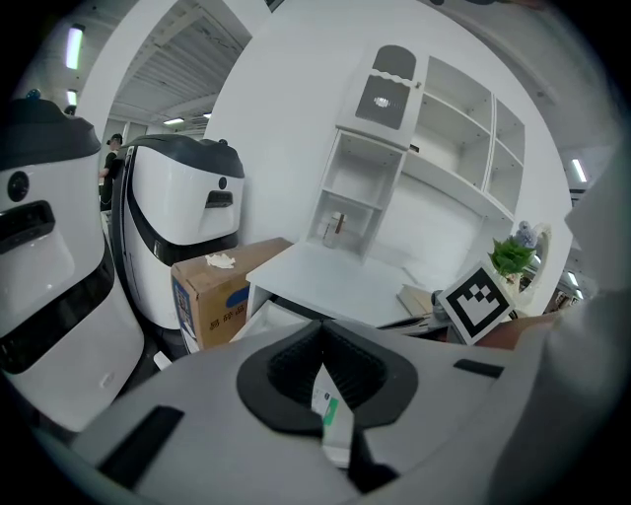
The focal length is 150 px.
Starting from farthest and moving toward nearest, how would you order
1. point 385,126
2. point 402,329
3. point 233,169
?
point 233,169 > point 385,126 > point 402,329

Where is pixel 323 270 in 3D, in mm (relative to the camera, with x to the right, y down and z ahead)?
(19, 57, 446)

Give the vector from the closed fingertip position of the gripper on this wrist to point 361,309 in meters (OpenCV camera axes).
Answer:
(0.093, 0.080, 0.215)

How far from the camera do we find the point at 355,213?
30.59 inches

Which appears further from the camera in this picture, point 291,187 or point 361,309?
point 291,187

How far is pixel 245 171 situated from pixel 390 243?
98.2 cm

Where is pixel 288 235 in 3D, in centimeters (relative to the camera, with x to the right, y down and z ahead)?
(-17.6, -10.0, 88.5)

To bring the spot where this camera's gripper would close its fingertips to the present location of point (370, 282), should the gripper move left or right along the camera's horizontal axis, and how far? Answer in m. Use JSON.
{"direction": "right", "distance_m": 0.168}

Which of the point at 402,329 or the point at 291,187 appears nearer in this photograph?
the point at 402,329

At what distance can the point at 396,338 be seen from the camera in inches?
2.93

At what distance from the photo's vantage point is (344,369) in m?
0.080

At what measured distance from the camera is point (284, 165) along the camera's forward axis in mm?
773

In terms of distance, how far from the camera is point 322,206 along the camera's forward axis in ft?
2.284

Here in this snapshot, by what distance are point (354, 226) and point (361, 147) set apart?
395 millimetres

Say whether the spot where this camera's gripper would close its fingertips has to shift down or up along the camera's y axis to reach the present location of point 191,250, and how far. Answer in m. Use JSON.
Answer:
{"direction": "up", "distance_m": 0.060}

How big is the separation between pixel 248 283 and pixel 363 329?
1.533 ft

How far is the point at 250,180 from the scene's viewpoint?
83.3 cm

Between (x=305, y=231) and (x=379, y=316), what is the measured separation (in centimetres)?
42.4

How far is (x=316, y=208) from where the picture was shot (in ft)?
1.929

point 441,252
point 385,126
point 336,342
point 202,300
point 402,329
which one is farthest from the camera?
point 441,252

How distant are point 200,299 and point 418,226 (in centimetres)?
99.1

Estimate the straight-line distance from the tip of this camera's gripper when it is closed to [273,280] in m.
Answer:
0.234

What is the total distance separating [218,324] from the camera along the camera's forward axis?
0.393m

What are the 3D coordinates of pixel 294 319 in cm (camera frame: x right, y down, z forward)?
(-6.6, 19.2, 39.9)

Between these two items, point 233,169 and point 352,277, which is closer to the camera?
point 352,277

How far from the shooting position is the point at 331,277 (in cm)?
42.3

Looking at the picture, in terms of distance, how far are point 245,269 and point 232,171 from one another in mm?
444
